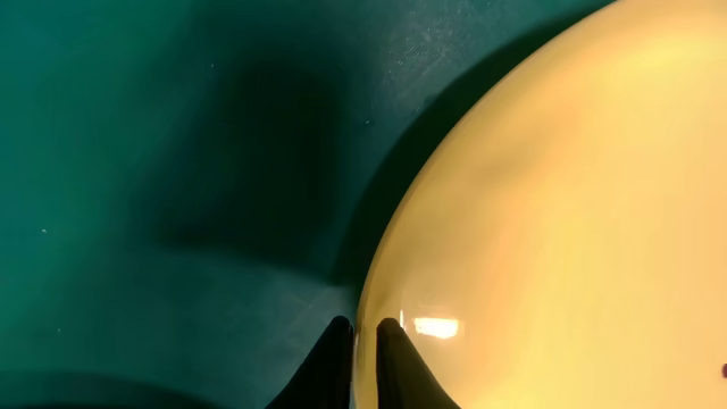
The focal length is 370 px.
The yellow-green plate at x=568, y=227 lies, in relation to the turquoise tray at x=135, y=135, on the right side of it in the image.
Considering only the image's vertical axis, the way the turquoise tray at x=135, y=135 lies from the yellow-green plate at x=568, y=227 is up.
